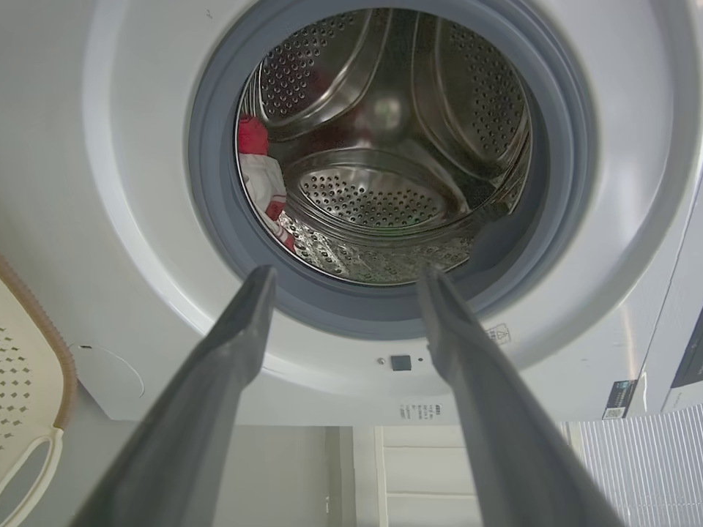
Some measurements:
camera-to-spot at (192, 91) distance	294 mm
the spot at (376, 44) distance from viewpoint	584 mm
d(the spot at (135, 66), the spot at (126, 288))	226 mm
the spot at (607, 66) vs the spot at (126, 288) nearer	The spot at (607, 66)
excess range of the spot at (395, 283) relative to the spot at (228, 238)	77 mm
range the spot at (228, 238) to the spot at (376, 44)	435 mm
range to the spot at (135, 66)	286 mm
